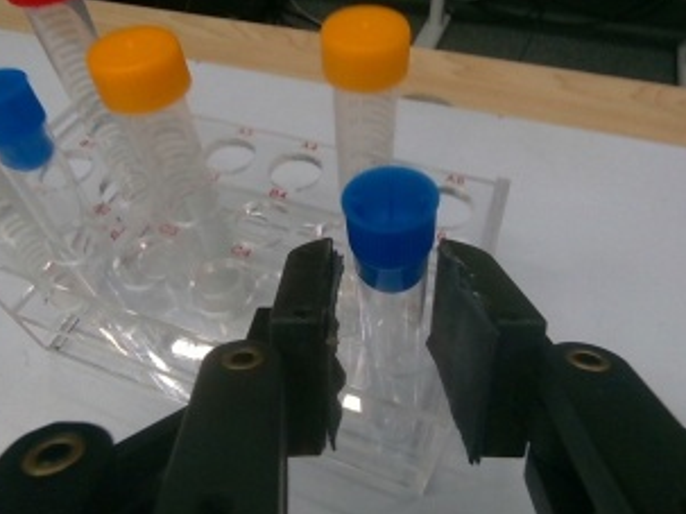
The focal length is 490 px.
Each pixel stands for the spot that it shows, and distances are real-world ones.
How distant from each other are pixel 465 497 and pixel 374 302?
0.11 metres

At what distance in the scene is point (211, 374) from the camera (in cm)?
6.6

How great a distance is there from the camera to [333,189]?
0.502 ft

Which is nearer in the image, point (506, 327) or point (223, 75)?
point (506, 327)

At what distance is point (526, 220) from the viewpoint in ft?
0.78

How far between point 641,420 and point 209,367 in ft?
0.18

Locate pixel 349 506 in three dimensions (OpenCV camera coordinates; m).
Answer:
(0.002, 0.081, 0.160)

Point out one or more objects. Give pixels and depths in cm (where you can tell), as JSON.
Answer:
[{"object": "blue-capped tube", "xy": [390, 290], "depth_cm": 7.7}, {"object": "clear rack", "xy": [139, 324]}]

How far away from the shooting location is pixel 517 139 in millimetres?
277

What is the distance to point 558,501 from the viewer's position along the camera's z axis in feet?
0.22

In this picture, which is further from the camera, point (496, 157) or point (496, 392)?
point (496, 157)

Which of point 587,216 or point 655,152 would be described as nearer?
point 587,216

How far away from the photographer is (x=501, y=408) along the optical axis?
0.08m

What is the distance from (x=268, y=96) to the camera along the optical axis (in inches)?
12.02

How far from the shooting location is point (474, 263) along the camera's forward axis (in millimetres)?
91

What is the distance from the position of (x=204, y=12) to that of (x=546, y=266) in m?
1.49

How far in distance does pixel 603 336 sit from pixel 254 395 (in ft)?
0.59

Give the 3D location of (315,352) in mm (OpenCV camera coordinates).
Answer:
(-4, 14, 74)
